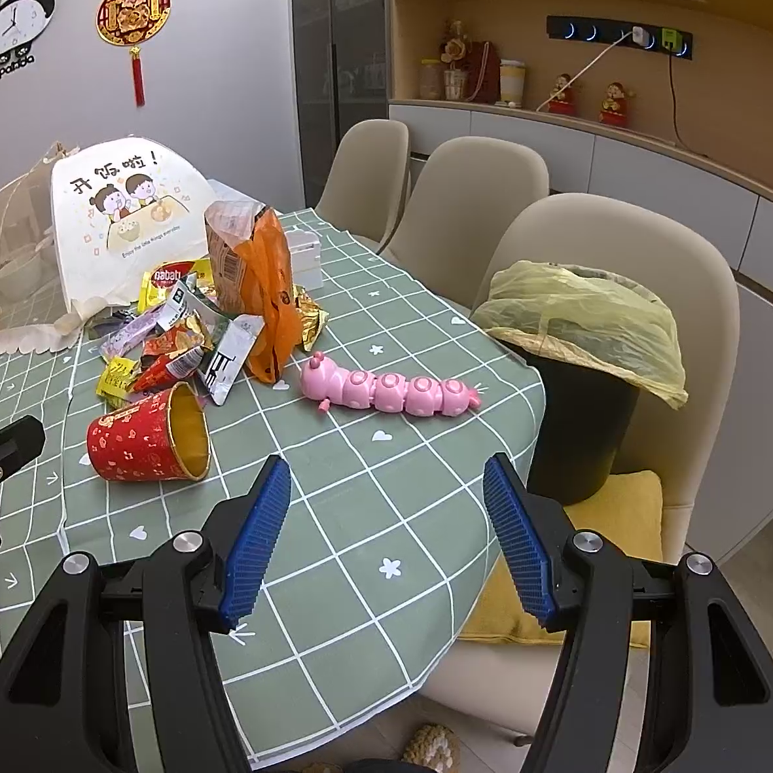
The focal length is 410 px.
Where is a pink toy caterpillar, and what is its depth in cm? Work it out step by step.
Position in the image: (328, 384)
Endpoints: (301, 377), (464, 411)
Size in pixels = √((464 − 301)² + (411 − 377)²) = 167 px
Physical size ≈ 13.2 cm
Distance = focal length × physical size / size in pixels = 410 × 13.2 / 167 = 32.4 cm
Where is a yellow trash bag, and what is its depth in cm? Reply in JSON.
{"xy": [569, 313], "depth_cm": 34.6}
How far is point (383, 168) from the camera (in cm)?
128.0
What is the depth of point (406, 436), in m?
0.308
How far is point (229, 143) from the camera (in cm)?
177.3
